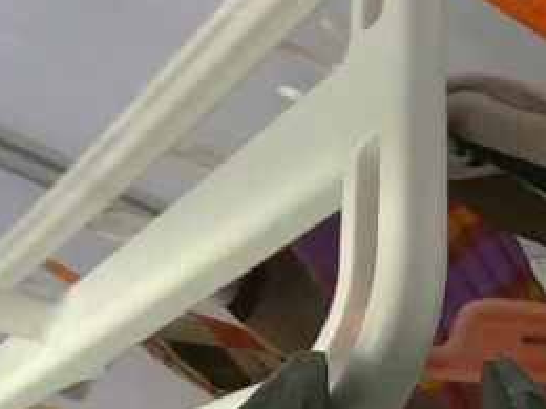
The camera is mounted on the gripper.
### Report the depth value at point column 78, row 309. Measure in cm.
The z-distance from the camera to point column 78, row 309 is 28.9 centimeters.

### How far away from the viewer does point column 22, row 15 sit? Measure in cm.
The distance from the camera to point column 22, row 15 is 68.1 centimeters.

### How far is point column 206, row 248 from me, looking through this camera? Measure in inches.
Along the camera's viewing axis, point column 206, row 248 is 8.8 inches out.

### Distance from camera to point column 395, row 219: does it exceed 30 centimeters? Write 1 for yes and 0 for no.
0

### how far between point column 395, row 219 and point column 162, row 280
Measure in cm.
The vector from point column 395, row 219 to point column 162, row 280 has a length of 9.8 centimeters.

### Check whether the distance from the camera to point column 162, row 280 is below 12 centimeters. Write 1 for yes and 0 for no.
0

